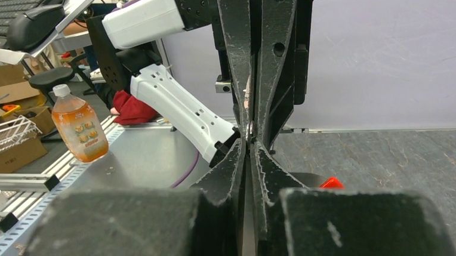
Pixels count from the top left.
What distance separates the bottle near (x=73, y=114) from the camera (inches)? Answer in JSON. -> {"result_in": 23.4}
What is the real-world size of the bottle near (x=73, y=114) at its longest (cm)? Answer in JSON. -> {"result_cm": 20.0}
